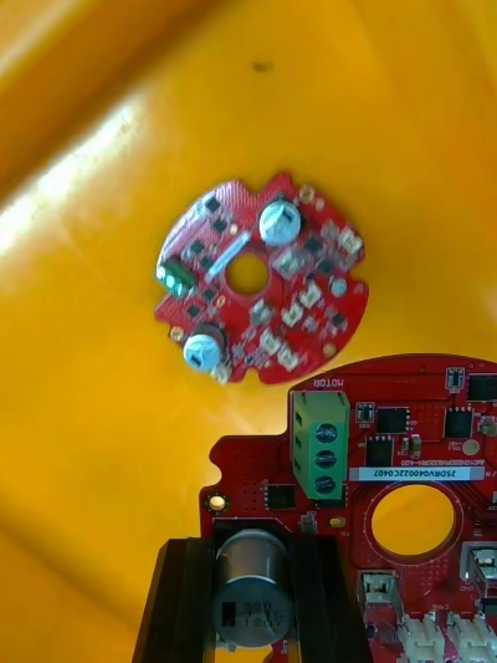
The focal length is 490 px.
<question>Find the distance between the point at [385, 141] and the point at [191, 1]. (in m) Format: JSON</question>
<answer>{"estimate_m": 0.091}</answer>
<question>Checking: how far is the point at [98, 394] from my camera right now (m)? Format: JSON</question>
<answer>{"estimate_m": 0.244}</answer>
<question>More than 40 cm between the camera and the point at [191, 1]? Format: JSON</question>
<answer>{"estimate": false}</answer>
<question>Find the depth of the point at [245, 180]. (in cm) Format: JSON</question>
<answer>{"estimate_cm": 20.3}</answer>
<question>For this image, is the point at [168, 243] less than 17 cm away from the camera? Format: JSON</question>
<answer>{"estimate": false}</answer>
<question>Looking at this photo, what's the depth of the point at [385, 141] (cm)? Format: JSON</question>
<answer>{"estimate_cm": 19.9}</answer>
